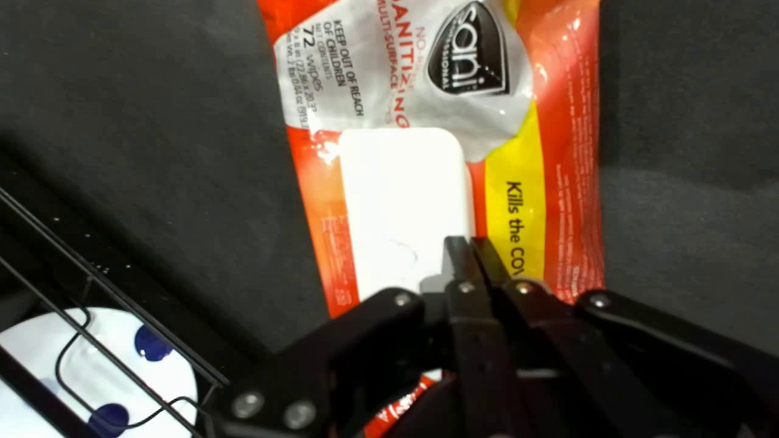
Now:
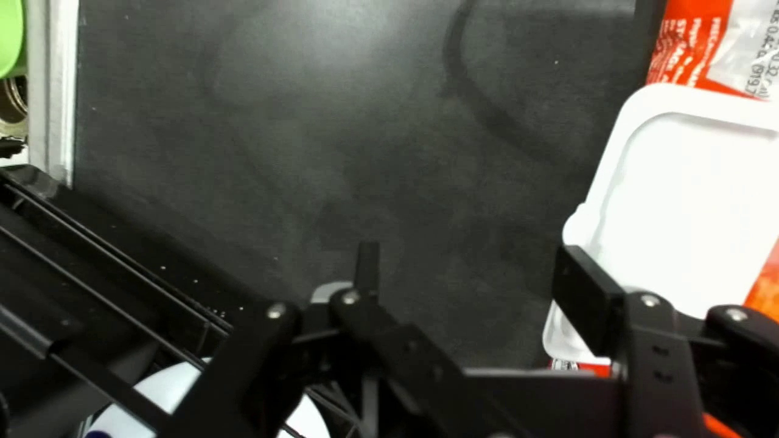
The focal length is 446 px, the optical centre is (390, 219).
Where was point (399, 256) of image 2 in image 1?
[275, 238]
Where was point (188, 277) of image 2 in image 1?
[81, 231]
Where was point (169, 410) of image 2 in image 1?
[44, 352]
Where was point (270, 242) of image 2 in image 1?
[165, 208]
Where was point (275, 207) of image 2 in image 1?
[170, 175]
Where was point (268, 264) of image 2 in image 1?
[163, 228]
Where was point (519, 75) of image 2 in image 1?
hidden
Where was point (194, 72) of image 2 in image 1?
[98, 34]
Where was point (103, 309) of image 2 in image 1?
out of view
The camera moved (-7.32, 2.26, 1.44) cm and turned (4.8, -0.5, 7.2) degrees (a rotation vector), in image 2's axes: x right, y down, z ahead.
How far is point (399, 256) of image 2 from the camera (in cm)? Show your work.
In image 1: (275, 238)
Lens distortion: small
Without the rotation = (275, 238) rotated by (-4.8, 0.5, -7.2) degrees = (284, 290)
Disparity in x = 284 − 399 = -115 px
Pixels from centre = 284 − 390 = -106 px
Depth = (focal length × move right − pixels from centre × move ahead) ÷ disparity = (446 × (-7.32) − (-106) × 1.44) ÷ (-115) = (-3264.72 − (-152.64)) ÷ (-115) = -3112.08 ÷ (-115) = 27.1 cm
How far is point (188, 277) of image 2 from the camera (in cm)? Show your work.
In image 1: (81, 231)
Lens distortion: small
Without the rotation = (81, 231) rotated by (-4.8, 0.5, -7.2) degrees = (90, 307)
Disparity in x = 90 − 188 = -98 px
Pixels from centre = 90 − 390 = -300 px
Depth = (focal length × move right − pixels from centre × move ahead) ÷ disparity = (446 × (-7.32) − (-300) × 1.44) ÷ (-98) = (-3264.72 − (-432)) ÷ (-98) = -2832.72 ÷ (-98) = 28.9 cm
